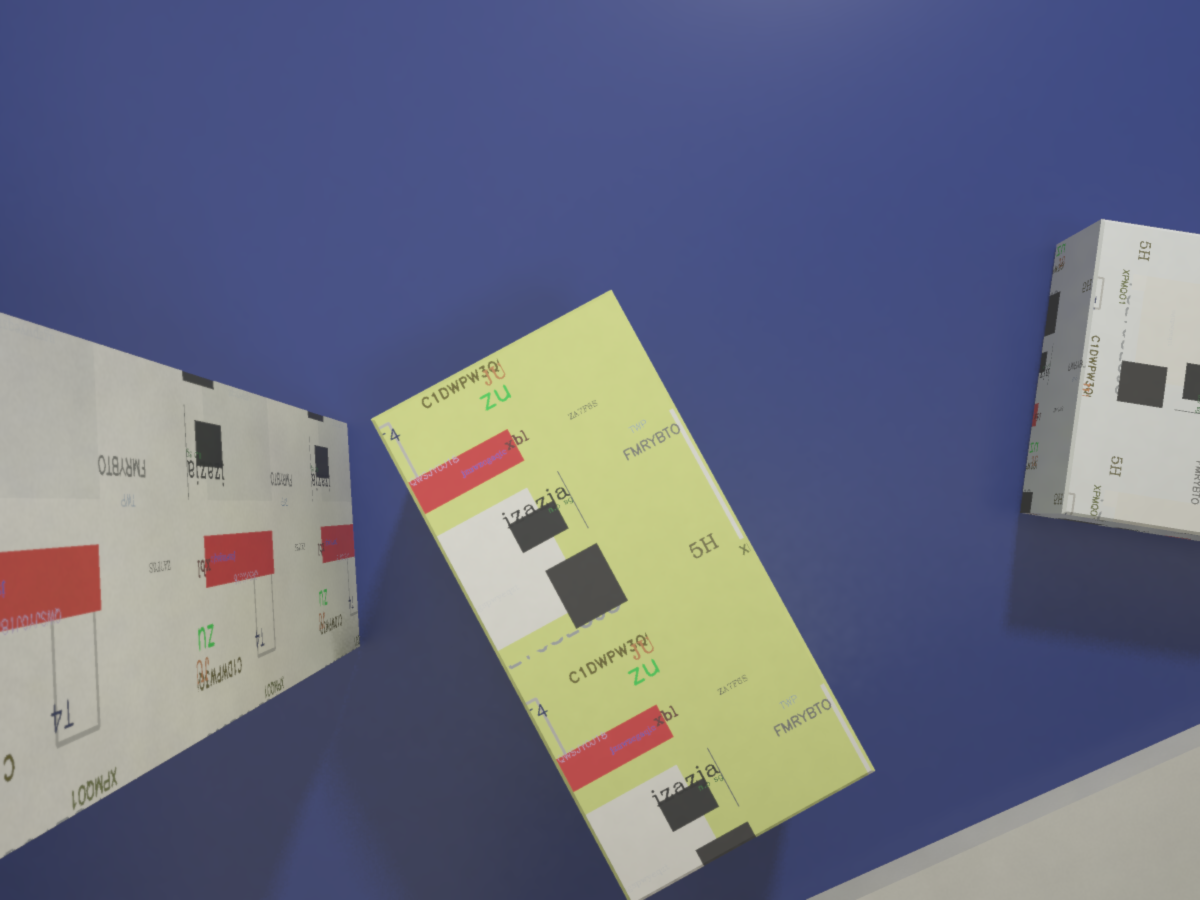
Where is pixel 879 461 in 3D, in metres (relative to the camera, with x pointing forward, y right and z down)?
(0.318, 0.084, 0.003)

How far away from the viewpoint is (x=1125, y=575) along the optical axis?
31.6 cm

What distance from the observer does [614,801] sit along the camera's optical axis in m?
0.24

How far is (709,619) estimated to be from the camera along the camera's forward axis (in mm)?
239

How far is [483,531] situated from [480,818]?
0.12 metres

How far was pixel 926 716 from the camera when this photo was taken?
31.4 centimetres

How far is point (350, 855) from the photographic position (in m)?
0.31

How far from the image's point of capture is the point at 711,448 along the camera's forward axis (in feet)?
1.04

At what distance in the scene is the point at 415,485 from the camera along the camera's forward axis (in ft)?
0.79

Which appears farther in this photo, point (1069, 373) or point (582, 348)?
point (1069, 373)

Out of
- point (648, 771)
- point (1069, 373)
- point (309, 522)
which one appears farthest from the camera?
point (1069, 373)

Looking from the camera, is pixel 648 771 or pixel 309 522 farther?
pixel 309 522

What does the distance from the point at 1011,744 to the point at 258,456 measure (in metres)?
0.23

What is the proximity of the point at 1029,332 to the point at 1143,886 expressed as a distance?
0.16 meters

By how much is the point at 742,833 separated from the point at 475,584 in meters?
0.08

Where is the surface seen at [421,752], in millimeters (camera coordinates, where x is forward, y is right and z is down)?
(314, -53, 89)

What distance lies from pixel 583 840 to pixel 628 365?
15.2cm

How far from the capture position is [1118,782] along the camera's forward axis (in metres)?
0.30

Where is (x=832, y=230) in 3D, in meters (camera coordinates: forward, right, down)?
(0.322, 0.070, -0.066)

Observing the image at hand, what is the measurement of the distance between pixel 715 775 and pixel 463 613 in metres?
0.11

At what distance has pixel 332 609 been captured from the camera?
0.939 ft

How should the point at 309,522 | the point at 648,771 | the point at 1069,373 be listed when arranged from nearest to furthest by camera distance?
the point at 648,771, the point at 309,522, the point at 1069,373

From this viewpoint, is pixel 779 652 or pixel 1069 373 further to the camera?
pixel 1069 373
